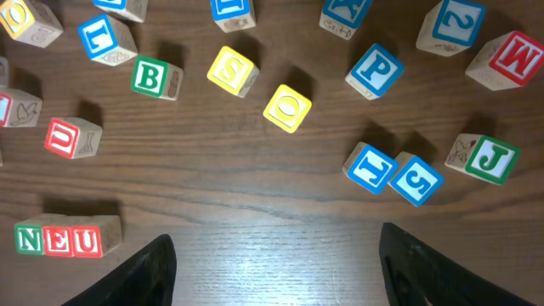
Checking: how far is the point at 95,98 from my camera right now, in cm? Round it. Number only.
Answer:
27
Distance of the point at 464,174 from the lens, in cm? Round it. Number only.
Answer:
24
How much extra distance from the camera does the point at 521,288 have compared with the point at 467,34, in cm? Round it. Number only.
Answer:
4
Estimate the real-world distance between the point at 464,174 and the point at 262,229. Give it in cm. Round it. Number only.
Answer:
19
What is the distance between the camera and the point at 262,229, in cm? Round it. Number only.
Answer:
26
